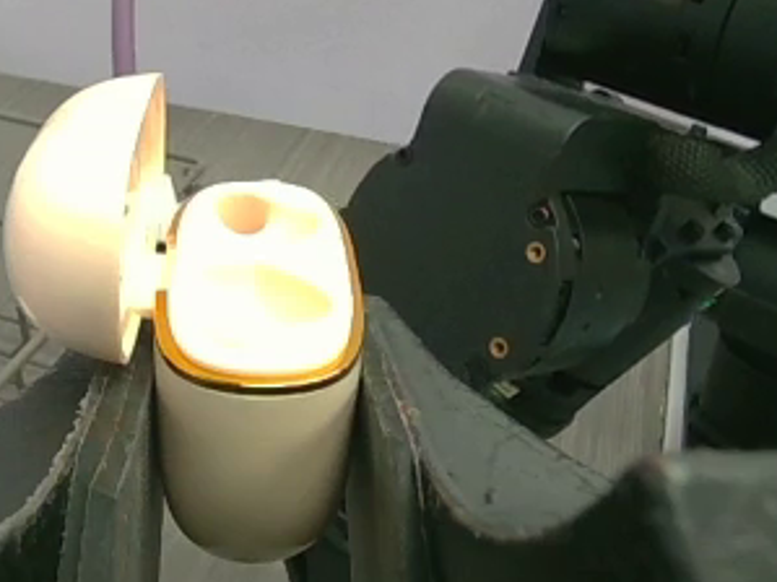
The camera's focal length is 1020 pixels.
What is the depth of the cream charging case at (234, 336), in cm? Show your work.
Physical size ≈ 5.1 cm
Edges: (66, 101), (341, 486)
Apparent size = √((341 − 66)² + (486 − 101)²) = 473 px
Distance = focal length × physical size ÷ apparent size = 1020 × 5.1 ÷ 473 = 11.0 cm
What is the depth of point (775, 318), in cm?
45.8
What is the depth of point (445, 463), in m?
0.083
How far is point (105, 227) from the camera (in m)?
0.098
